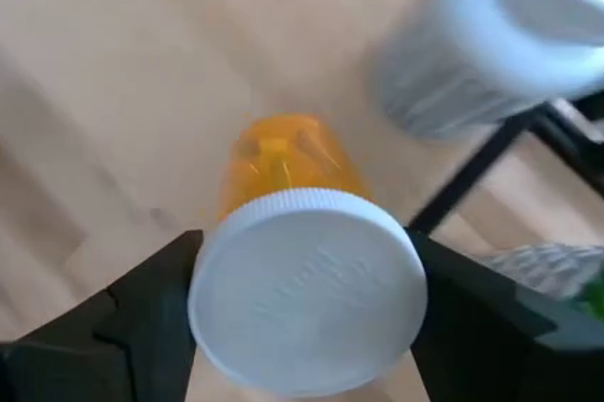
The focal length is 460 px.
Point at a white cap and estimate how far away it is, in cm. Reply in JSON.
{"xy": [303, 285], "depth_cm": 8.0}
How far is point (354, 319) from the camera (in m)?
0.08
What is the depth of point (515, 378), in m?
0.06
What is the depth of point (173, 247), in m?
0.09
